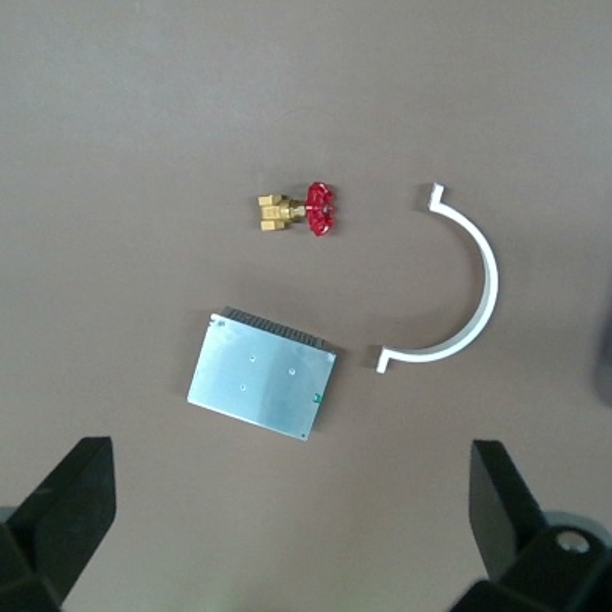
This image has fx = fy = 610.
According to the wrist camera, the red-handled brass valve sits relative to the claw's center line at 5.7 centimeters up.
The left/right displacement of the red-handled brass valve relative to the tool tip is 3.7 centimeters left.
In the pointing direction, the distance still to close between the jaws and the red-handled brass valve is 43.6 centimeters.
